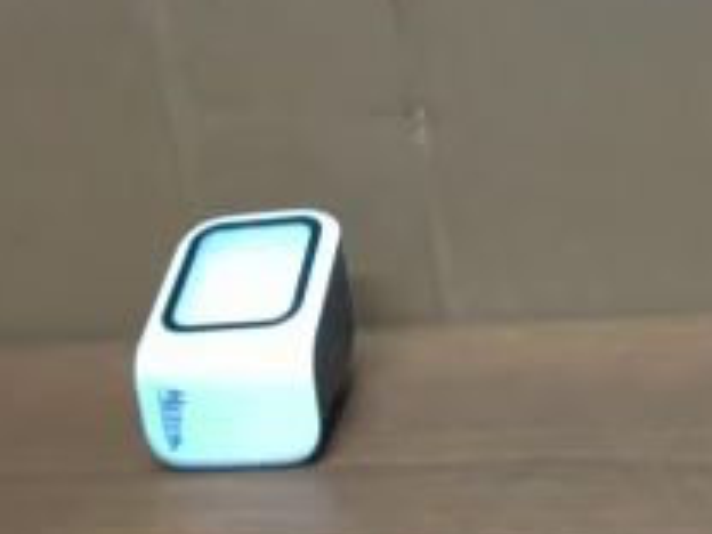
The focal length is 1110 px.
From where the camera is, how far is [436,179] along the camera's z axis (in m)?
0.630

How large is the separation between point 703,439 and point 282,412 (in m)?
0.192

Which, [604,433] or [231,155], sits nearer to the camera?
[604,433]

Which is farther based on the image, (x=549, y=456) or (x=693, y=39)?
(x=693, y=39)

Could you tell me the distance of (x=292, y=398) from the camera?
0.513 meters

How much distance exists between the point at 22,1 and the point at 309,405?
314 mm

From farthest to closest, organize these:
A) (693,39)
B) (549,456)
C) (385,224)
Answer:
(385,224), (693,39), (549,456)

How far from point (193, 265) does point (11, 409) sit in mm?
161

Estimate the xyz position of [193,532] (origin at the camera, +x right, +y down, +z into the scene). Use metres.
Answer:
(-0.071, 0.117, 0.486)

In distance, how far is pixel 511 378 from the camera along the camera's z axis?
575 mm

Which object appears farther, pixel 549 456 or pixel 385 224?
pixel 385 224

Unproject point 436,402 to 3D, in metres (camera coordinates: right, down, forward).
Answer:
(0.042, 0.070, 0.565)

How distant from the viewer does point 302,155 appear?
2.129 feet

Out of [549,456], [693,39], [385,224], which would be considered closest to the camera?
[549,456]

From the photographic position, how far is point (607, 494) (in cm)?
45.7

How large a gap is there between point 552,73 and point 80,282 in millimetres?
331

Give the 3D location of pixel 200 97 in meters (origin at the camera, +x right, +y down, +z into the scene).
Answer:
(-0.088, -0.095, 0.654)

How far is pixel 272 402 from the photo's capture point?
516 mm

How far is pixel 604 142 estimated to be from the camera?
0.595m

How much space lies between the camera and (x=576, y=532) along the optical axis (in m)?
0.435

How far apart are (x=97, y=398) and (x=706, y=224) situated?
1.164 feet

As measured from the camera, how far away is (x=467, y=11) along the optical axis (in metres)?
0.592

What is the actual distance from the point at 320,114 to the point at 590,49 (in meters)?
0.154
